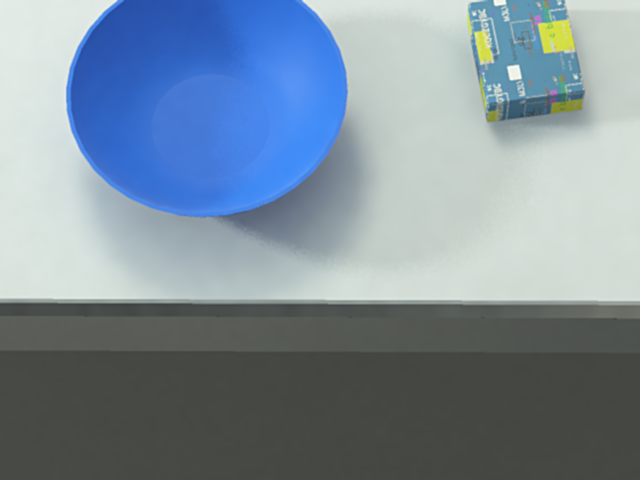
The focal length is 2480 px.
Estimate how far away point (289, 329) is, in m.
1.32
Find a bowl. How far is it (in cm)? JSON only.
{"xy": [206, 101], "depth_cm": 169.1}
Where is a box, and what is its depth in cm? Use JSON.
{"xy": [525, 58], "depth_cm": 167.6}
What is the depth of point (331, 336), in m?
1.32
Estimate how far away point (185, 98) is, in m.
1.69
